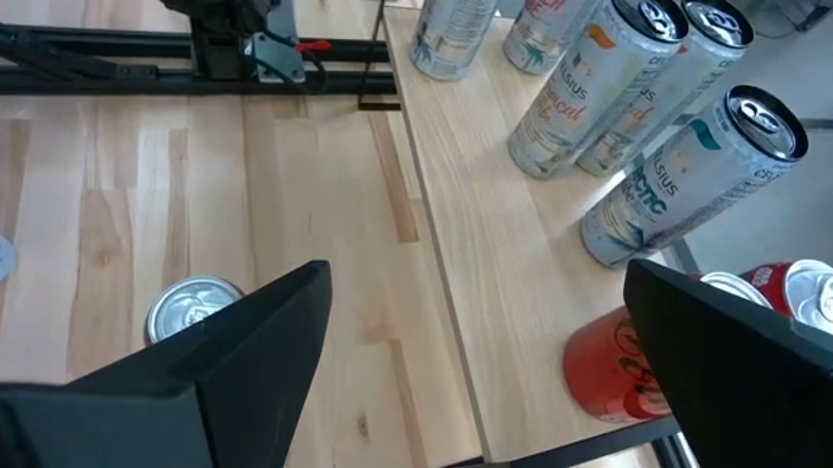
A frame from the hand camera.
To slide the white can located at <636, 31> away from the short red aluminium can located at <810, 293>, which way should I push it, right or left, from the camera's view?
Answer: left
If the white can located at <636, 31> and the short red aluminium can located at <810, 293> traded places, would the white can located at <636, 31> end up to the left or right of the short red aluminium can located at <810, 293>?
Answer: right
